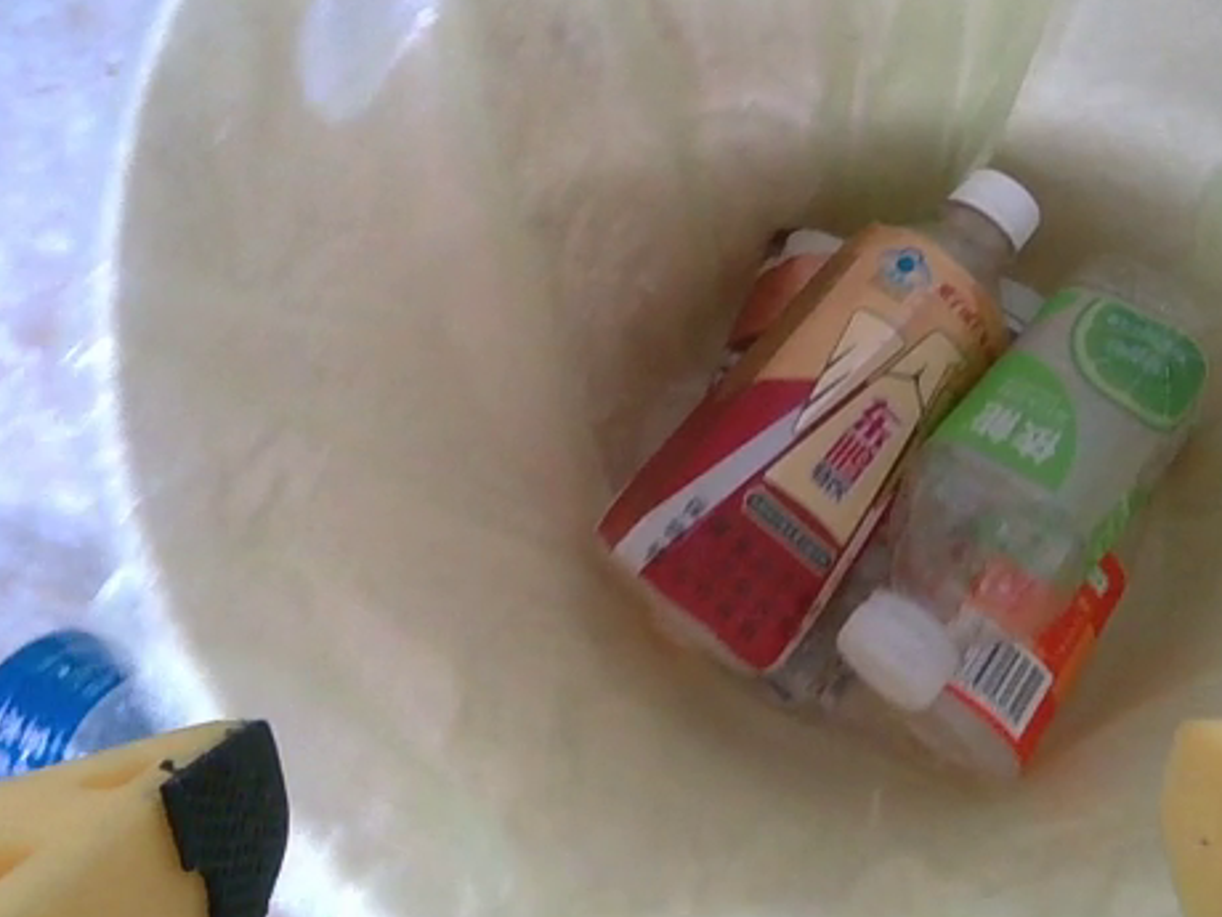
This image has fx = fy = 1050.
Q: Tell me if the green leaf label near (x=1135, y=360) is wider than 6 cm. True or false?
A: false
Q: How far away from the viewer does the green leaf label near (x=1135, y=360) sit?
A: 31.7 cm
